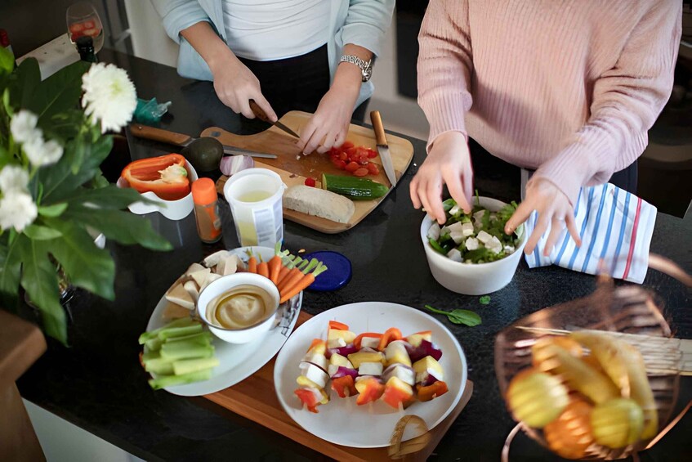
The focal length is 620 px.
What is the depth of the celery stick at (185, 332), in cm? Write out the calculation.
Edge pixels: (159, 335), (205, 329)
Actual size ≈ 7.7 cm
Apparent size = sqrt((205 - 159)^2 + (335 - 329)^2) = 46 px
Distance from the camera = focal length * actual size / apparent size = 620 * 7.7 / 46 = 103.8 cm
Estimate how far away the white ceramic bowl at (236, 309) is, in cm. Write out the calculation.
Edge pixels: (196, 304), (280, 304)
Actual size ≈ 14.3 cm
Apparent size = 280 - 196 = 84 px
Distance from the camera = focal length * actual size / apparent size = 620 * 14.3 / 84 = 105.5 cm
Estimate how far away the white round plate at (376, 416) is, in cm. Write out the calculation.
Edge pixels: (273, 374), (467, 374)
Actual size ≈ 31.3 cm
Apparent size = 467 - 273 = 194 px
Distance from the camera = focal length * actual size / apparent size = 620 * 31.3 / 194 = 100.0 cm
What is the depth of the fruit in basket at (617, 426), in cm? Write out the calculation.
Edge pixels: (590, 422), (644, 422)
Actual size ≈ 5.5 cm
Apparent size = 644 - 590 = 54 px
Distance from the camera = focal length * actual size / apparent size = 620 * 5.5 / 54 = 63.1 cm
